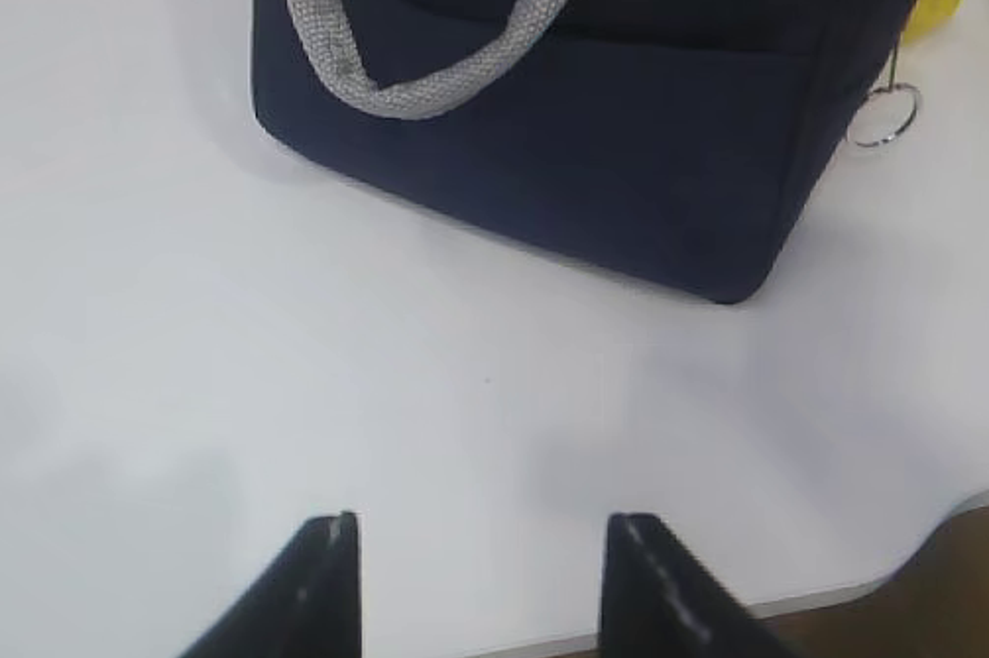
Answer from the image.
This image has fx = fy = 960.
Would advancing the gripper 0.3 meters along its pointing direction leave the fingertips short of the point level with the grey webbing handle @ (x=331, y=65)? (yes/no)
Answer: No
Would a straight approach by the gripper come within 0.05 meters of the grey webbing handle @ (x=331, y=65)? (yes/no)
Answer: No
